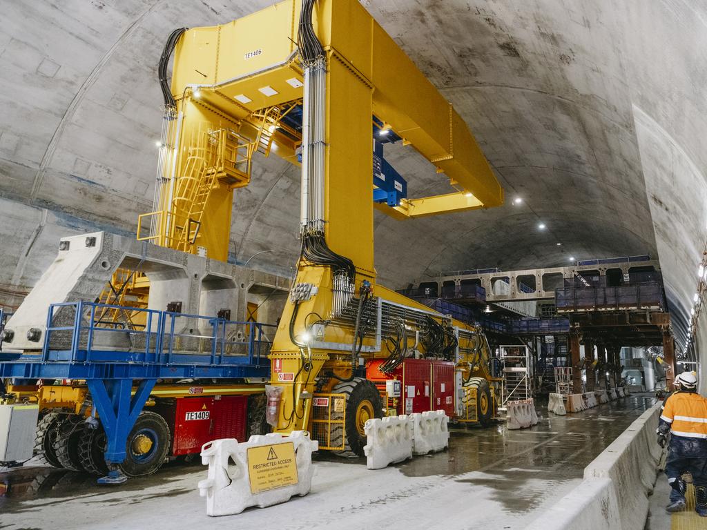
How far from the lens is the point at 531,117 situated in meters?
17.8

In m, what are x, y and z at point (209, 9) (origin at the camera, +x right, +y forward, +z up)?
(-3.62, 13.71, 6.43)

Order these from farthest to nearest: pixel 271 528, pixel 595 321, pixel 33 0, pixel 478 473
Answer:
pixel 595 321 > pixel 33 0 > pixel 478 473 > pixel 271 528

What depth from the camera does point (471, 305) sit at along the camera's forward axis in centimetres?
3341

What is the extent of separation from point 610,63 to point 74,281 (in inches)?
384

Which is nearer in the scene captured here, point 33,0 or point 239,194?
point 33,0

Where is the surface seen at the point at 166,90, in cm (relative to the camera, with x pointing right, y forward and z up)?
(-424, 1238, 396)

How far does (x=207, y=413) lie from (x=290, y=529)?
4673mm

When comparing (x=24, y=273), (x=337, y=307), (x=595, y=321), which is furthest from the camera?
(x=595, y=321)

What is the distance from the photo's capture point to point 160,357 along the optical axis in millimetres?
8539

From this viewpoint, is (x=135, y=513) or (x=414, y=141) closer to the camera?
(x=135, y=513)

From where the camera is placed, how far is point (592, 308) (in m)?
28.1

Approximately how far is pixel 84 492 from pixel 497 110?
16225 millimetres

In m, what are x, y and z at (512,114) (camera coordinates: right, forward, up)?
(5.31, 18.20, 5.03)

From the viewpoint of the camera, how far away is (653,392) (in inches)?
1905

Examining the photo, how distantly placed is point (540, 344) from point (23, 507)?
140ft

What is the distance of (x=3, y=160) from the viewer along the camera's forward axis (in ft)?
42.0

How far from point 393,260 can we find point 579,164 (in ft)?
35.5

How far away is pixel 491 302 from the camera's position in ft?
108

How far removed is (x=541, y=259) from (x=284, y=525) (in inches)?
1421

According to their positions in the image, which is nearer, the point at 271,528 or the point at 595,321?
the point at 271,528

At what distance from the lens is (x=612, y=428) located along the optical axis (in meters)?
15.9

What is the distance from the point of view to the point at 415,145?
1507cm
